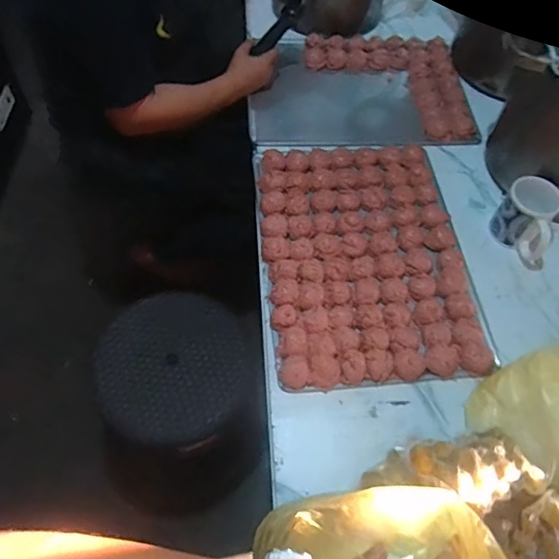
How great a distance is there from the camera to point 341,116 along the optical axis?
1.015 meters

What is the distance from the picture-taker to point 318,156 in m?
0.936

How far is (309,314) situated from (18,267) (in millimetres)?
1035

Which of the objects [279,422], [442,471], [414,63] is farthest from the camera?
[414,63]

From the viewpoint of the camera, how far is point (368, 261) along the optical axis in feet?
2.657

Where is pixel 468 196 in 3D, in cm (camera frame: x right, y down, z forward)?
(33.9, -14.8, 90.7)

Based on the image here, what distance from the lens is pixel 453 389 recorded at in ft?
2.349

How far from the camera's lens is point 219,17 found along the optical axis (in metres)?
1.379

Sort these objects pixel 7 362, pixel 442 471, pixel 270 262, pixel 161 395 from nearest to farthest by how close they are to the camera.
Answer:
pixel 442 471, pixel 270 262, pixel 161 395, pixel 7 362

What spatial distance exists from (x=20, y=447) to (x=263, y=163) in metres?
1.019

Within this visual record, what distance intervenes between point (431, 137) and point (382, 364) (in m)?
0.500

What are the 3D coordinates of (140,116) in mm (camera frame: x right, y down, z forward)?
(-241, -283, 876)

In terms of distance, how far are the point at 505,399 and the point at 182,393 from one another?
557 millimetres

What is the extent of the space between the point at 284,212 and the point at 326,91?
1.127ft

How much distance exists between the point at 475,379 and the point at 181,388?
0.518m

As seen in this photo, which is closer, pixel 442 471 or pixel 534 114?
pixel 442 471

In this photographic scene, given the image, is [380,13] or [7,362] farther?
[7,362]

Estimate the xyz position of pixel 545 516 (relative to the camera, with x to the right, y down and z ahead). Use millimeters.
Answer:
(273, 244, 521)

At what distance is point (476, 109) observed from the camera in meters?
1.025

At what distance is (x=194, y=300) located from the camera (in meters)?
1.032

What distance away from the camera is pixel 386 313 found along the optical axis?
0.754 metres

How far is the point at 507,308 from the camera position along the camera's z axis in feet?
2.616

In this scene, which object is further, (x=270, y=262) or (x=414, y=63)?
(x=414, y=63)
